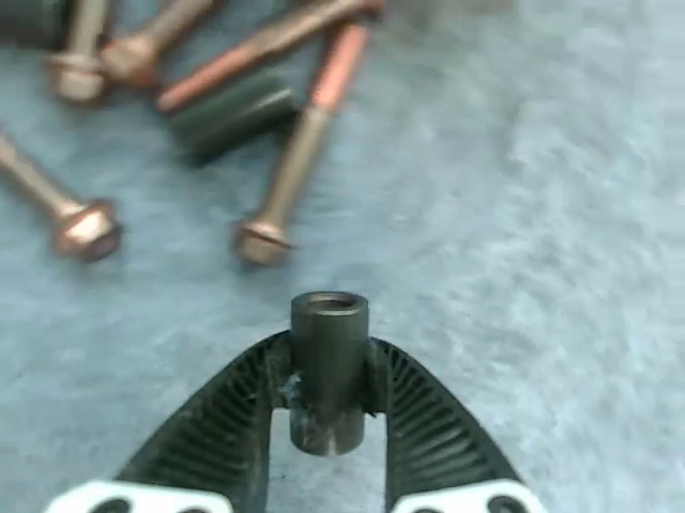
Q: Say which is more distant from the camera: the held sleeve at (329, 320) or the long bolt at (294, 171).
A: The long bolt.
Q: Straight-line distance, the loose sleeve at (231, 112) to the held sleeve at (329, 320)?
A: Approximately 66 millimeters.
Q: Where along the depth axis is the point at (104, 377), counting from the camera?
A: Approximately 150 millimeters.
Q: What's the depth to the loose sleeve at (231, 112)?
A: Approximately 134 millimeters.
Q: What's the distance to the point at (463, 276) from the camera position?
A: Approximately 150 millimeters.
Q: Determine the distance from the long bolt at (294, 171) to the point at (413, 181).
A: Approximately 37 millimeters.
